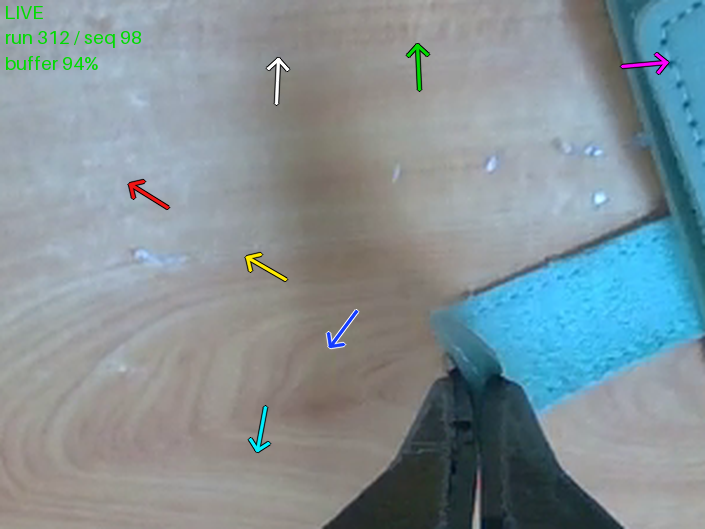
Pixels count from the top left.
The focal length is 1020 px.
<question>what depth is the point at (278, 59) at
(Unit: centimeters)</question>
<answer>15.0</answer>
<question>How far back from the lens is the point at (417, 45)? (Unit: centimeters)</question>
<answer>14.9</answer>
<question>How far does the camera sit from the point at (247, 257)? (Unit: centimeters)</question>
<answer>15.9</answer>
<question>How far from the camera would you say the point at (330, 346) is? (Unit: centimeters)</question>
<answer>16.4</answer>
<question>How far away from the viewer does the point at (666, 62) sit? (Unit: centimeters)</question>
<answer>13.2</answer>
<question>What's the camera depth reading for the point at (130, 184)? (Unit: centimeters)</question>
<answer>15.5</answer>
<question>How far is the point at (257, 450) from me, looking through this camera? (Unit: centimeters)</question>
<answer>16.9</answer>
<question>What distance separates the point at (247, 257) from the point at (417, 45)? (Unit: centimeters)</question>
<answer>4.1</answer>
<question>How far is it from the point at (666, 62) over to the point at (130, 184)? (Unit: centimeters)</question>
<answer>7.9</answer>
